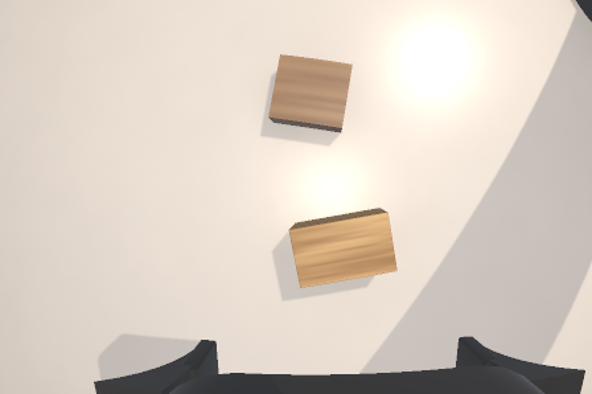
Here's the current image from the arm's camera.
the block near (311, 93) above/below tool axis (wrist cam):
Up 10.9 cm.
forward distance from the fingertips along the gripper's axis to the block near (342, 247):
1.0 cm.
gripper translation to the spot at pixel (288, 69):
Left 2.1 cm, then up 12.0 cm, then forward 2.0 cm.
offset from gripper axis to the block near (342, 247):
Right 0.2 cm, then up 4.5 cm.
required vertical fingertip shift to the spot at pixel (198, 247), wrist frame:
Up 4.1 cm.
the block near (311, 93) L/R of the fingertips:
Left.
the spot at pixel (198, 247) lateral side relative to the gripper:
Left.
